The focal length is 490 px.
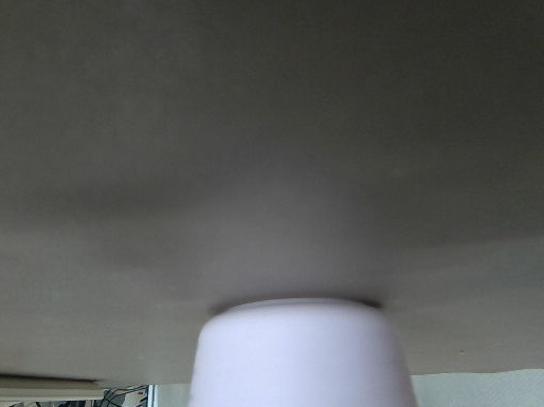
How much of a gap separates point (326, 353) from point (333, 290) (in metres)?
0.015

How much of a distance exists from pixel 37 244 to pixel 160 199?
0.031 metres

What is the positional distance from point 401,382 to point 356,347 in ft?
0.053

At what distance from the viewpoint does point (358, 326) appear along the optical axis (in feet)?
0.406

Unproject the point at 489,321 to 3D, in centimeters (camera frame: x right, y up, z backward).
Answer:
(7.7, -4.2, -17.6)

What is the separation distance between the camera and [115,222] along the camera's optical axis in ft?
0.241

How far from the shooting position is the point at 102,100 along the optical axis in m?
0.045

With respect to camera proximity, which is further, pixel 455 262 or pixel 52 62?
pixel 455 262

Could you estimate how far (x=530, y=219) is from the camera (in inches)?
2.98

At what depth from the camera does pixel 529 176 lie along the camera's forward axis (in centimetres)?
6.1

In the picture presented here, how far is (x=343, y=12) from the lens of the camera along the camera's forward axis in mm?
35

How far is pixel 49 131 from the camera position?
5.0 centimetres

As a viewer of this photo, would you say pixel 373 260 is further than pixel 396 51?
Yes

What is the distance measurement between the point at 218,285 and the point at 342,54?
0.083 m

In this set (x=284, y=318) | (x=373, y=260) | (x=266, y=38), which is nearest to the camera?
(x=266, y=38)

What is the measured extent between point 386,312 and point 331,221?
8.6cm

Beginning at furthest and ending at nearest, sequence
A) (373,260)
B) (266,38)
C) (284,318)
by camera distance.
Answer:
(284,318), (373,260), (266,38)

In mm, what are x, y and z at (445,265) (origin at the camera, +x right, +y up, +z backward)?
(35, -13, -101)

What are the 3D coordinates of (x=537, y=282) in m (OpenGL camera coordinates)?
(0.063, -0.019, -0.118)

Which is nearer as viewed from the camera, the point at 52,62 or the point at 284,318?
the point at 52,62

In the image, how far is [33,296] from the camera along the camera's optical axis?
0.119 m

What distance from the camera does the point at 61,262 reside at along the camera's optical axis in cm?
9.3

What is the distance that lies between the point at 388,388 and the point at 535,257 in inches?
1.84
